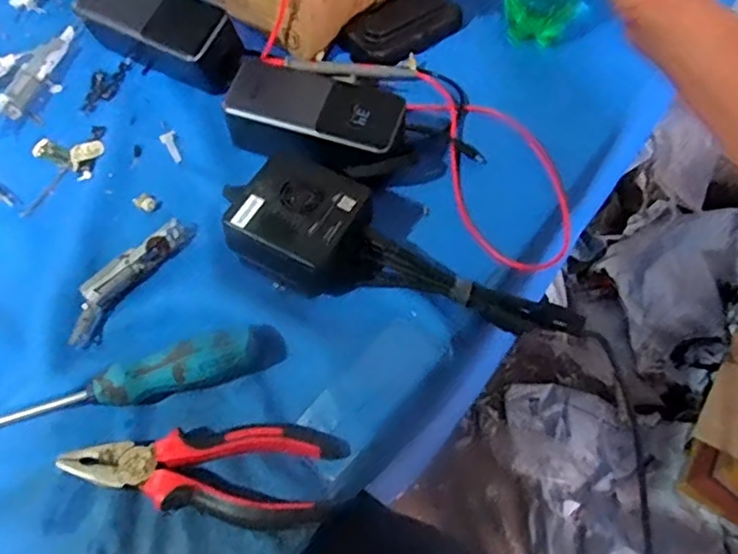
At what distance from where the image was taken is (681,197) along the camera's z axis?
919 mm

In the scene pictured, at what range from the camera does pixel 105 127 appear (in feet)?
1.64

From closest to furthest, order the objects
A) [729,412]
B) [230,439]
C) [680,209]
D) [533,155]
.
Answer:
[230,439]
[533,155]
[729,412]
[680,209]

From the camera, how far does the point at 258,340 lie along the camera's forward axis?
1.306 ft

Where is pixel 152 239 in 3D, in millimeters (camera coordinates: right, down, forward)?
(-150, -26, 434)

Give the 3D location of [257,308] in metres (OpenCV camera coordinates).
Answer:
(-0.075, 0.021, 0.419)

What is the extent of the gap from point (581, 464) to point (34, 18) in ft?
3.03

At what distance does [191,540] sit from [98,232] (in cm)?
22.8

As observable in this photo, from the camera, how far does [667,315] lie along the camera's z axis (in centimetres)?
98.5

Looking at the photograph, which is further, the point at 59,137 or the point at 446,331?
the point at 59,137

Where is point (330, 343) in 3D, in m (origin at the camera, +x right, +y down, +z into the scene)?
(-0.025, 0.043, 0.410)

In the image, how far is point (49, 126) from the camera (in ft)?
1.65

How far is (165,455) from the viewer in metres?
0.36

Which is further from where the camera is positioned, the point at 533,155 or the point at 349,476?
the point at 533,155

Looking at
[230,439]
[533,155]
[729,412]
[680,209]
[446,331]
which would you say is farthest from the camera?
[680,209]

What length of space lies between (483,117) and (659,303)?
24.59 inches

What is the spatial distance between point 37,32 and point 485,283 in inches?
17.88

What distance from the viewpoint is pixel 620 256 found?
3.250 ft

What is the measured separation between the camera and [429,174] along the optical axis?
1.554 ft

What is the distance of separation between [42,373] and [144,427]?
0.08m

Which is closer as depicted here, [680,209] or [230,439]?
[230,439]

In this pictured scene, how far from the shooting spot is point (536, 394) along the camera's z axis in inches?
40.38

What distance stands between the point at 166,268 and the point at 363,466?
190 mm
